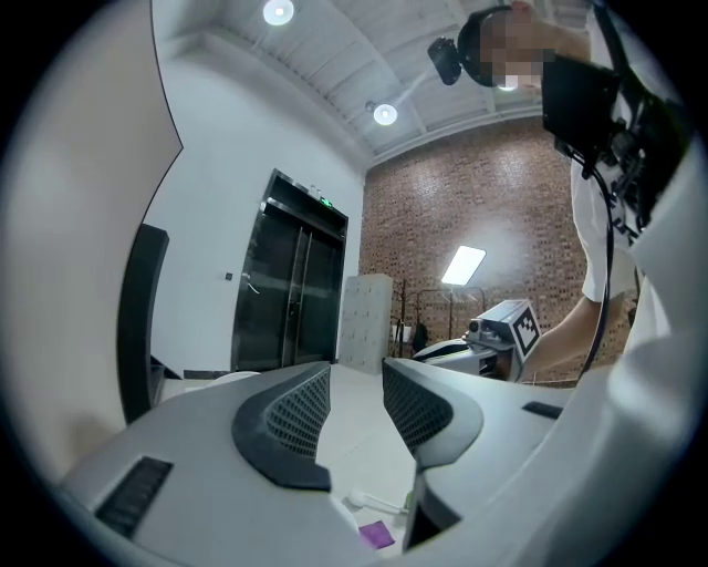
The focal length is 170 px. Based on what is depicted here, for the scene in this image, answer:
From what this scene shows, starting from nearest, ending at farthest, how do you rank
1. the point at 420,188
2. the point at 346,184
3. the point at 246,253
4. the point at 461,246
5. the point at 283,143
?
the point at 461,246 → the point at 246,253 → the point at 283,143 → the point at 420,188 → the point at 346,184

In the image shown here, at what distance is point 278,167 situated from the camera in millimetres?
2416

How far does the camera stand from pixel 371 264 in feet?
12.180

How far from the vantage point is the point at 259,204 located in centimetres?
220.0

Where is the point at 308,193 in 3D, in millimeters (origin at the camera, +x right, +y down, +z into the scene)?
(-901, -1610, 2836)

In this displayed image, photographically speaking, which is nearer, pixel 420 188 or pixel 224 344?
pixel 224 344

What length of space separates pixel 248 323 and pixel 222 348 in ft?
1.606

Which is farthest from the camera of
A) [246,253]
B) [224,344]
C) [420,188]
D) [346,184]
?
[346,184]

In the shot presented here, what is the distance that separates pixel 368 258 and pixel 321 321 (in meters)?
1.734

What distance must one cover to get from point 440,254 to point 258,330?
3248 mm

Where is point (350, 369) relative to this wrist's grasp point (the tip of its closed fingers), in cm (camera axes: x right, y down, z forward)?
(-13.3, 162.0, 280.9)

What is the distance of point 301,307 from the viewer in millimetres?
2850

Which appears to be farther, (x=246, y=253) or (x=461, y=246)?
(x=246, y=253)

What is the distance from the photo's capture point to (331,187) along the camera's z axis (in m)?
3.403

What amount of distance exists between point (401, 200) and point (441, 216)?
108.3 cm

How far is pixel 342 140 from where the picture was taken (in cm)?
373.7

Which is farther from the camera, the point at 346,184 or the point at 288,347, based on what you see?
the point at 346,184

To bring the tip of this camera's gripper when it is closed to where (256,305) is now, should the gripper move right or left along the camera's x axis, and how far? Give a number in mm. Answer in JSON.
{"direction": "left", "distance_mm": 1483}

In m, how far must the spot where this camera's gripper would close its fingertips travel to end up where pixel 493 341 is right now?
0.200

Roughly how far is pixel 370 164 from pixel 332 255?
3174 mm

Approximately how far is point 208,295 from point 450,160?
195.72 inches

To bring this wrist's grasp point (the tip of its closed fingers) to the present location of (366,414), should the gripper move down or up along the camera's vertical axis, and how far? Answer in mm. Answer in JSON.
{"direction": "down", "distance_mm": 1350}

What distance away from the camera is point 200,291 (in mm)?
1581

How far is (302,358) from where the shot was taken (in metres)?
2.772

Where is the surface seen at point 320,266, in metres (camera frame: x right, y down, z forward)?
(-0.723, -0.273, 3.258)

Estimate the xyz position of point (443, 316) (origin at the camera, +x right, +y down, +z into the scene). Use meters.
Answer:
(1.428, 0.599, 2.567)

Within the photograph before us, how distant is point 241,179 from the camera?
196.0 centimetres
